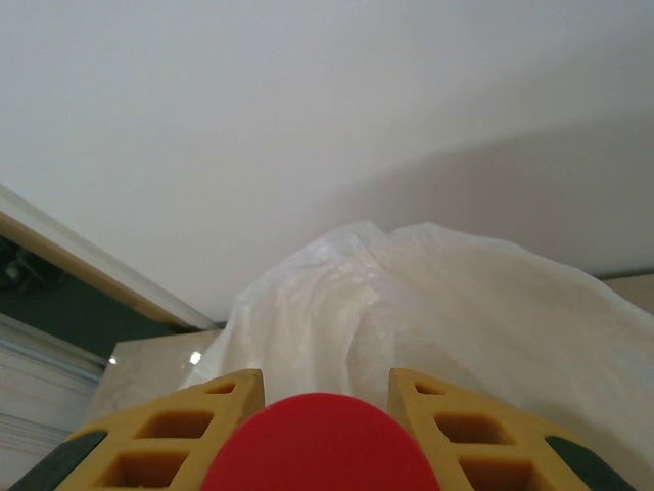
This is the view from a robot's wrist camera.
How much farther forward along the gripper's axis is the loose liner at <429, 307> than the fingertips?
0.130 m
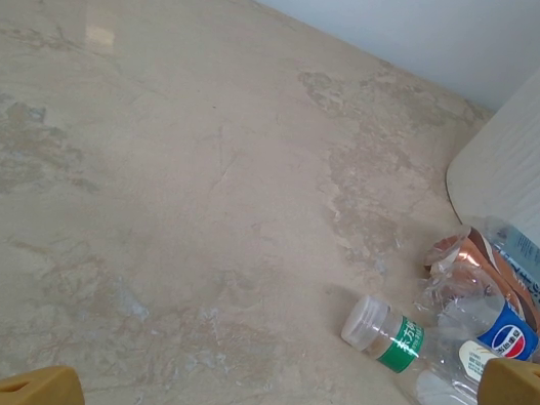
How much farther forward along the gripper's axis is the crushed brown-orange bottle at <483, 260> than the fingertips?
0.230 m
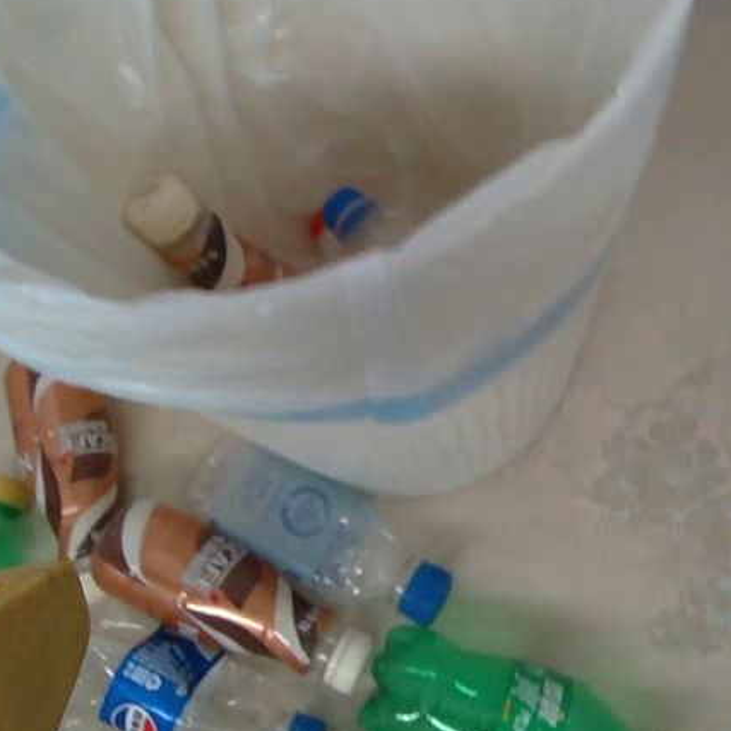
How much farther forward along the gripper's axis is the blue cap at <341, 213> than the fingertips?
0.375 m
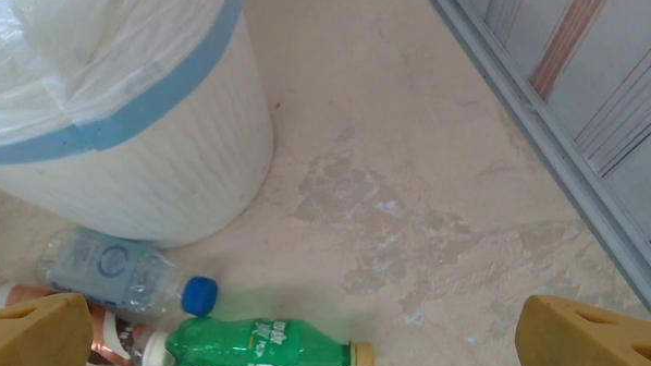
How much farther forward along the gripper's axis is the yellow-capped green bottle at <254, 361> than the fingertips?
0.142 m
